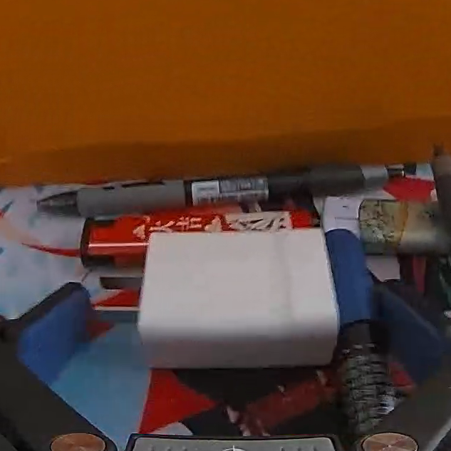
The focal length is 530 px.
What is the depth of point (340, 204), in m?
0.185
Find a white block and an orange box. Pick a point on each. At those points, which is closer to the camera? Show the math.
White block: pixel (220, 298), depth ≈ 13.7 cm
Orange box: pixel (256, 16), depth ≈ 16.8 cm
Depths: 13.7 < 16.8
Closer to the camera: white block
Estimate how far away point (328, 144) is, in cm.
20.1
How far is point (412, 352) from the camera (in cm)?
11.2
